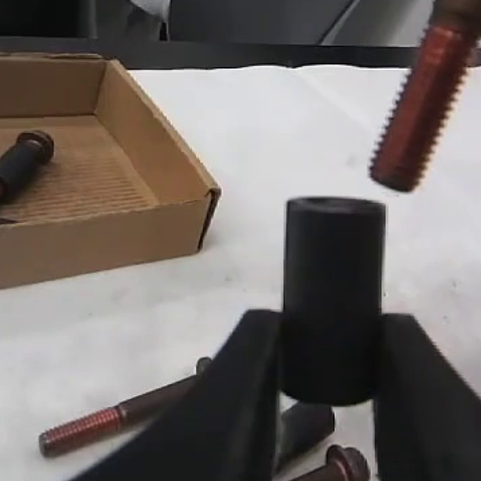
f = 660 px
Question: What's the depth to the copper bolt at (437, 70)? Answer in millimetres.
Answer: 99 millimetres

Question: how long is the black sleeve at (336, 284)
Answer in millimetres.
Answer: 35 millimetres

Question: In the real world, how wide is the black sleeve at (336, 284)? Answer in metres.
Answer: 0.017 metres

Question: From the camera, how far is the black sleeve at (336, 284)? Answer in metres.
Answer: 0.112 metres

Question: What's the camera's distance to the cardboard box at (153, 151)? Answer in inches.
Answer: 15.1 inches

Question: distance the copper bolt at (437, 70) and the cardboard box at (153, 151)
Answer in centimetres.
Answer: 30.5 centimetres

